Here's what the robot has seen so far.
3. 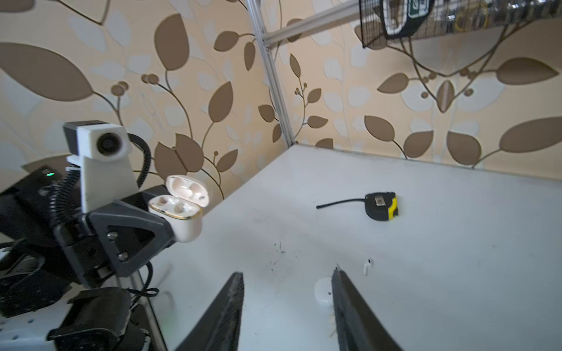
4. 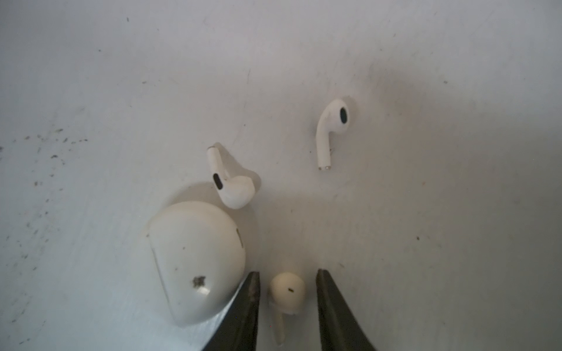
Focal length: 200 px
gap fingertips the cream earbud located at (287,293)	8 millimeters
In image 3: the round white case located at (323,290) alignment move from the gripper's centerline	right 66 millimeters; down 253 millimeters
